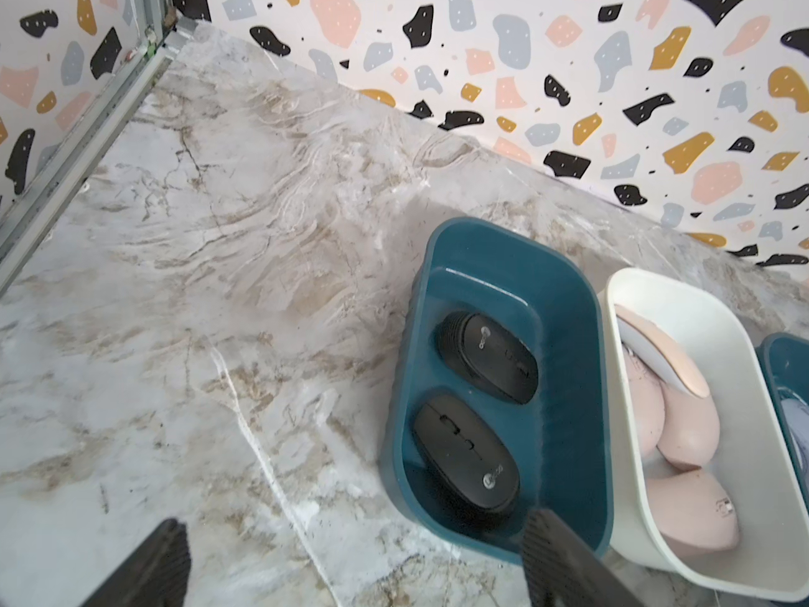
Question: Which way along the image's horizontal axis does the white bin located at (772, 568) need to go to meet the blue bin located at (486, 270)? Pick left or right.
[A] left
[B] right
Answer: A

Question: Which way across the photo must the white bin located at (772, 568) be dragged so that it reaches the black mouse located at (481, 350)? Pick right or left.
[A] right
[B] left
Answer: B

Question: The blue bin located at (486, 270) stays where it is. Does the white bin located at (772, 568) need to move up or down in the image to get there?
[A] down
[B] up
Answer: B

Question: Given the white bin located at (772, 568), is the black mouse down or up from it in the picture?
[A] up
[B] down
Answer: A

